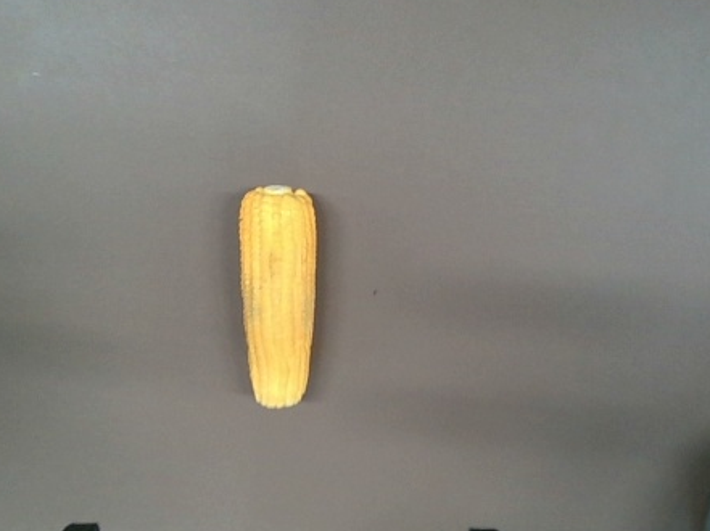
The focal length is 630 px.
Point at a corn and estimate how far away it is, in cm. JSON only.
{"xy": [279, 218], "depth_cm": 40.1}
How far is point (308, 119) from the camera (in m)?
0.43
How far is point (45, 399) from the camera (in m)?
0.49
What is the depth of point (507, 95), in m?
0.42
